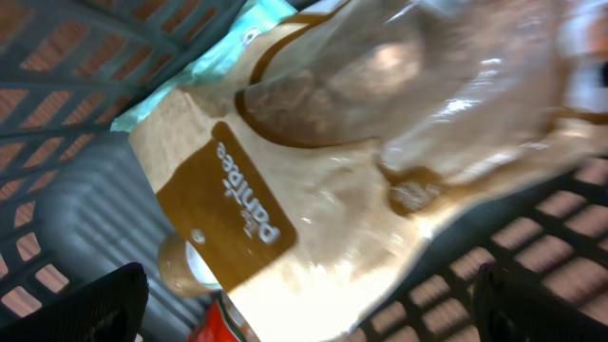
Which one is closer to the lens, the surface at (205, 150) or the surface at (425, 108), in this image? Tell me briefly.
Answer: Pretty sure it's the surface at (425, 108).
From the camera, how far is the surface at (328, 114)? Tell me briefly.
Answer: About 5.7 in from the camera.
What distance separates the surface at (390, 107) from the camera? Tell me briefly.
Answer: I'd say 5.4 in.
